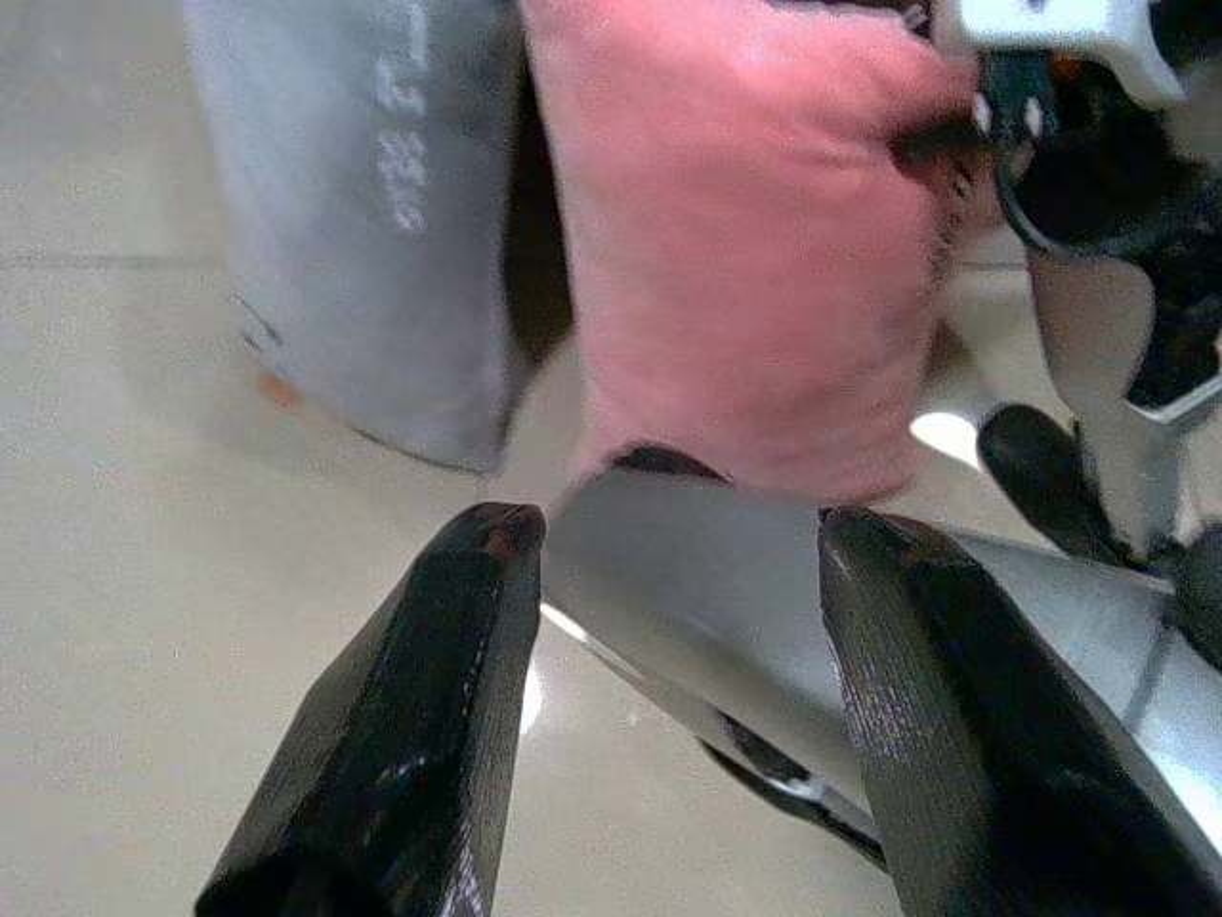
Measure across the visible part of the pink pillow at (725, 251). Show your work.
True size ~ 21.2 cm
Edge pixels: (569, 251), (942, 251)
Size in the image = 942 - 569 = 373 px
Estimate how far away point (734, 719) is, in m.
0.23
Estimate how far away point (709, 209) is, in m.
0.39
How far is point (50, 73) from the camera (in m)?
0.83
